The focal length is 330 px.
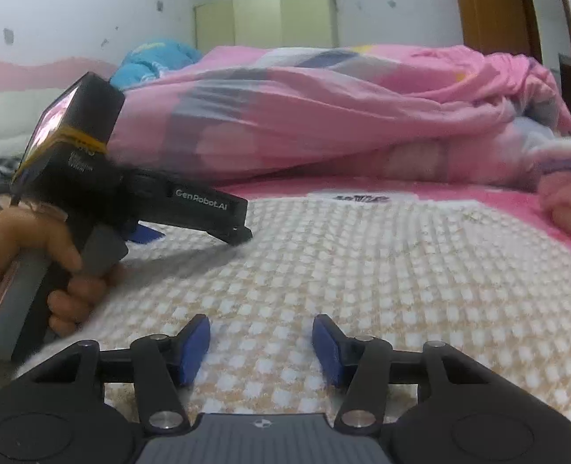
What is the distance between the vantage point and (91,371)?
63mm

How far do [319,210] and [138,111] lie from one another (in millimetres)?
502

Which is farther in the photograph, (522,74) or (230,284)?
(522,74)

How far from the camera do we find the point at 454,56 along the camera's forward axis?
0.64m

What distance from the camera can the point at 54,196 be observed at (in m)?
0.16

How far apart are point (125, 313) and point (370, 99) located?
0.50 meters

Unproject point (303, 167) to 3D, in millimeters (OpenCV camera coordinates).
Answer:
(37, -130, 663)

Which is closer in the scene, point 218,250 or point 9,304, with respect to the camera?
point 9,304

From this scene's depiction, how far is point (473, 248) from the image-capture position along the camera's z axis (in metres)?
0.19

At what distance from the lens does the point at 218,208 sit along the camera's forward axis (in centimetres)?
20.0

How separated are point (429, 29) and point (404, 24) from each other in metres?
0.18

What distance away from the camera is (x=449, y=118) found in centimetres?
53.9

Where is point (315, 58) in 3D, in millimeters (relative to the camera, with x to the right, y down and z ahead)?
(57, -309, 538)

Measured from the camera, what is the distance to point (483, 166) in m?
0.60

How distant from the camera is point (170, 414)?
0.05 meters

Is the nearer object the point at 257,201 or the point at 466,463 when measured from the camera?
the point at 466,463

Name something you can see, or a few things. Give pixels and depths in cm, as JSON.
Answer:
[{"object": "wardrobe", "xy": [266, 18], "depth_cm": 183.9}]

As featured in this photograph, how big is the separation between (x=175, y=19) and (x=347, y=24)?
1.17 metres
